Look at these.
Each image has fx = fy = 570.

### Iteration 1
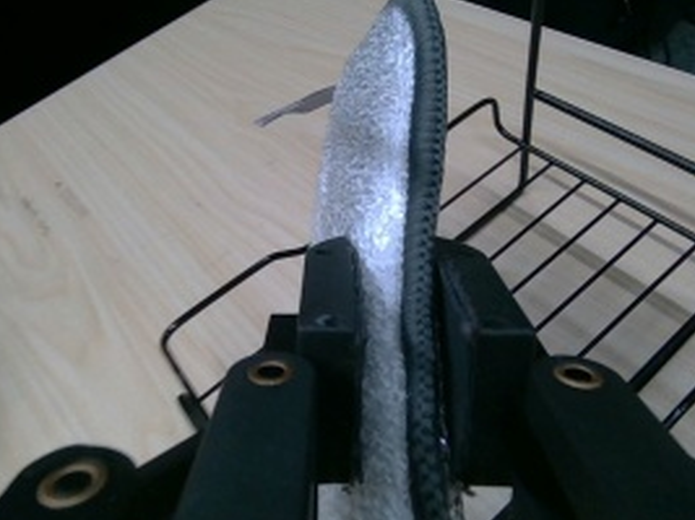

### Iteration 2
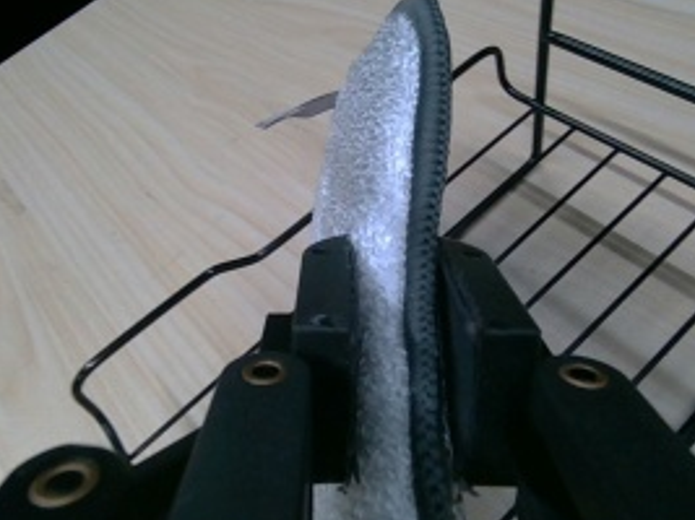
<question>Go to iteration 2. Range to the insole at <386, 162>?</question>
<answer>That's 10.4 centimetres.</answer>
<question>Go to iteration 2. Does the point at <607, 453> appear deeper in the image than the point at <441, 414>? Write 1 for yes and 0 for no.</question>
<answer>0</answer>
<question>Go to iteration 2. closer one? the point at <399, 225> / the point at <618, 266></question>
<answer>It's the point at <399, 225>.</answer>
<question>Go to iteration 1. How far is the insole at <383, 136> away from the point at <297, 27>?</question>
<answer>Close to 37.9 centimetres.</answer>
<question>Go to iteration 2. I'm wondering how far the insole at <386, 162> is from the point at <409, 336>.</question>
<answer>approx 3.4 centimetres</answer>
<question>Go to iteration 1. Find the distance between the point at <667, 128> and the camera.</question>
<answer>Approximately 30.9 centimetres.</answer>
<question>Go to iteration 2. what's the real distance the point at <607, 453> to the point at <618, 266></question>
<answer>I'd say 17.1 centimetres.</answer>
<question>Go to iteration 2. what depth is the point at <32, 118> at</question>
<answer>Roughly 35.2 centimetres from the viewpoint.</answer>
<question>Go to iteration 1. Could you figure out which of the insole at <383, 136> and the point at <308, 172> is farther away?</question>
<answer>The point at <308, 172> lies farther out.</answer>
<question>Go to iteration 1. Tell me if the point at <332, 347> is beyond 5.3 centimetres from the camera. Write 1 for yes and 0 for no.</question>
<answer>1</answer>
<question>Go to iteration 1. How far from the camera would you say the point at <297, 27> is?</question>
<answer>Depth: 44.8 centimetres.</answer>
